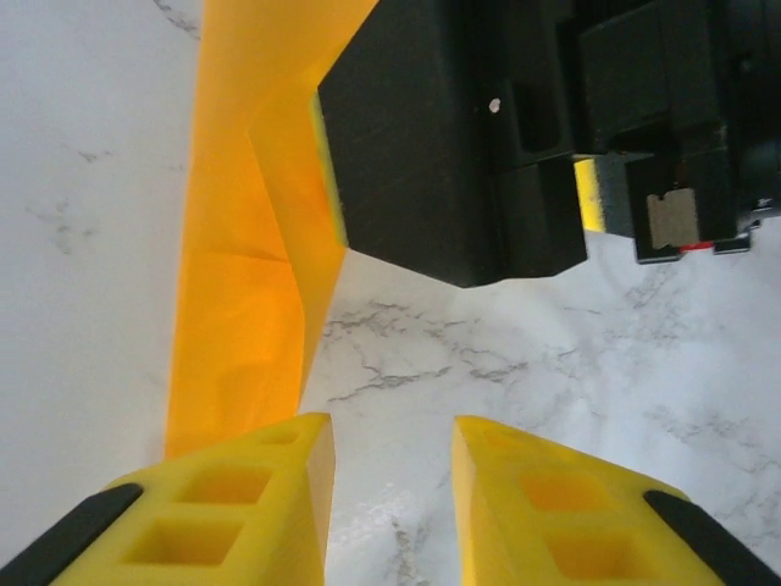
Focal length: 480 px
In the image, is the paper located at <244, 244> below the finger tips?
no
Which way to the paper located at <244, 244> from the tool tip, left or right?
left
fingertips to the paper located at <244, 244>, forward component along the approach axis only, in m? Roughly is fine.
approx. 0.06 m
